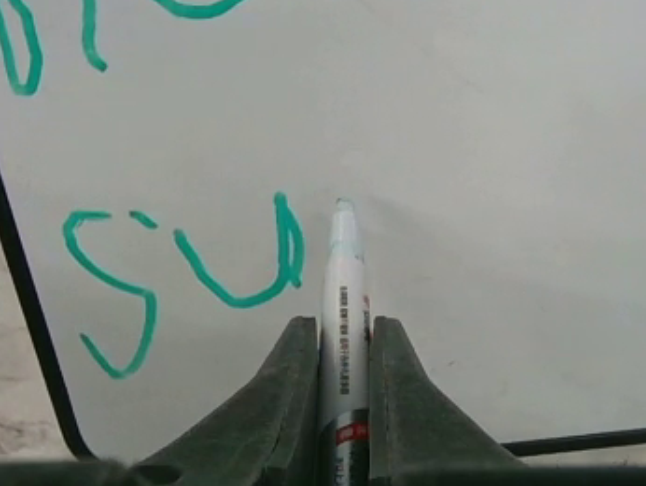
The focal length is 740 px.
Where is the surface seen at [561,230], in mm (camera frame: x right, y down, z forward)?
(67, -3, 202)

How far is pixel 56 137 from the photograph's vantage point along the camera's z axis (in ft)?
0.657

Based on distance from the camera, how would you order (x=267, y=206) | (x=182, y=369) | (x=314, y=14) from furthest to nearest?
(x=182, y=369)
(x=267, y=206)
(x=314, y=14)

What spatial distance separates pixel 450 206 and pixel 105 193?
9.5 centimetres

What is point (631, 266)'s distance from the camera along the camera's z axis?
20.5 cm

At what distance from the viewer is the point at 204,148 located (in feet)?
0.652

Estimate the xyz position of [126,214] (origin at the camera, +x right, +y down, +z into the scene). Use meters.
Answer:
(-0.054, -0.008, 0.207)

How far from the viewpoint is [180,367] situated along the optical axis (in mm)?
225

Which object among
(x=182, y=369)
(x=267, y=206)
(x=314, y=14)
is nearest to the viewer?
(x=314, y=14)

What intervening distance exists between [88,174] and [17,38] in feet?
0.126

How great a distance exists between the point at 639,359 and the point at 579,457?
0.140 ft

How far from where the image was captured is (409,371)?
0.372 feet

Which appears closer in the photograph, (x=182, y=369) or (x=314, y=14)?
(x=314, y=14)

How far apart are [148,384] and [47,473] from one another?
19.8 centimetres

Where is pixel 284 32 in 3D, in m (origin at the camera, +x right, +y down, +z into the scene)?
(-0.009, -0.053, 0.186)

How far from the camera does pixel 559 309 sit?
8.33 inches

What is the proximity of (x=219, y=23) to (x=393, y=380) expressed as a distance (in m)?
0.115

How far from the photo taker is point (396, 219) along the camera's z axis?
20.3 cm

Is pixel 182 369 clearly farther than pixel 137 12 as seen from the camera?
Yes

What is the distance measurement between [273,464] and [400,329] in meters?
0.059

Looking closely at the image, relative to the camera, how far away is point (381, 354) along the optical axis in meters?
0.120

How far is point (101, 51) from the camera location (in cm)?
19.1
